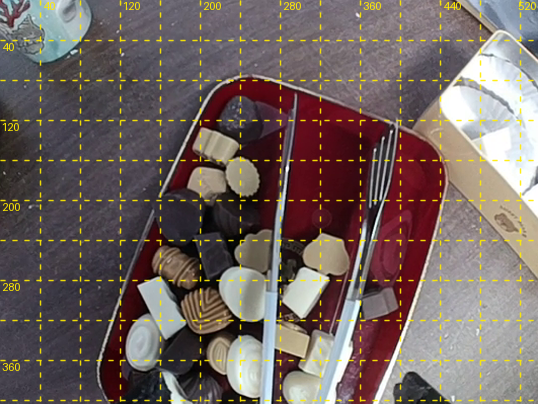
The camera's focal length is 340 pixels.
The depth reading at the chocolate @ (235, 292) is 18 centimetres.
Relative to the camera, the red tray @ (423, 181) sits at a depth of 22 centimetres.
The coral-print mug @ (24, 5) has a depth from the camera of 18 centimetres.
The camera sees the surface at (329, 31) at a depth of 25 centimetres.
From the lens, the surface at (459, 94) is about 23 centimetres away.
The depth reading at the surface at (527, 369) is 19 centimetres.
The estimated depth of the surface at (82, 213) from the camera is 22 centimetres.
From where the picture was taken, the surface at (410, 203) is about 22 centimetres away.
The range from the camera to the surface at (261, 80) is 22 centimetres.
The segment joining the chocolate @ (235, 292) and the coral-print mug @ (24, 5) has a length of 26 centimetres.
